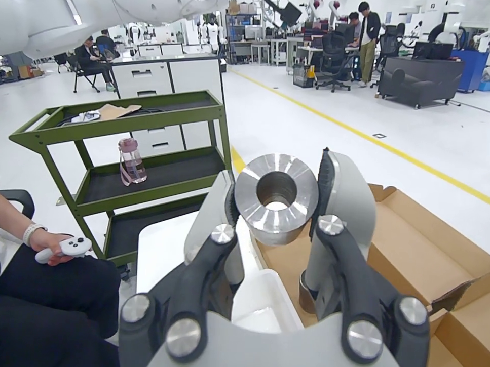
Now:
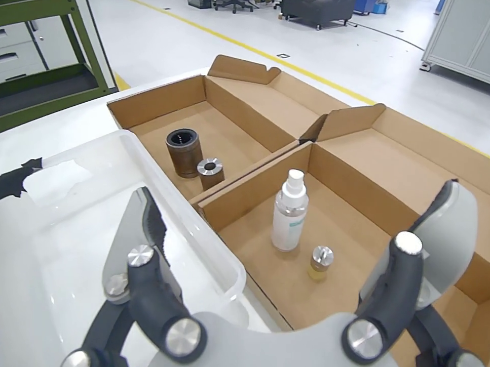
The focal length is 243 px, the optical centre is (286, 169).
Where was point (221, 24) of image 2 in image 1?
[320, 102]
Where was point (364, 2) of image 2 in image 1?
[468, 80]
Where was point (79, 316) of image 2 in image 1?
out of view
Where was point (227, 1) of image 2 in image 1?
[327, 81]
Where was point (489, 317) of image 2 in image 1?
out of view
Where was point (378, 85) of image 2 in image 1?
[488, 175]
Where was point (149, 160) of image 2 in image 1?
[291, 317]
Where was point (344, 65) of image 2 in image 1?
[445, 148]
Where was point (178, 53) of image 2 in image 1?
[283, 129]
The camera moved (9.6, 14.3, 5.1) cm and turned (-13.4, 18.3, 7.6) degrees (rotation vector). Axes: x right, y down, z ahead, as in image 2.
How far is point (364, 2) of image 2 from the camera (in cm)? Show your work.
Same point in image 1: (468, 80)
Lens distortion: too large to triangulate
Depth ≈ 383.5 cm
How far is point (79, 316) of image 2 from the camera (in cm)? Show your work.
Same point in image 1: out of view, so can't triangulate
Depth ≈ 26.3 cm
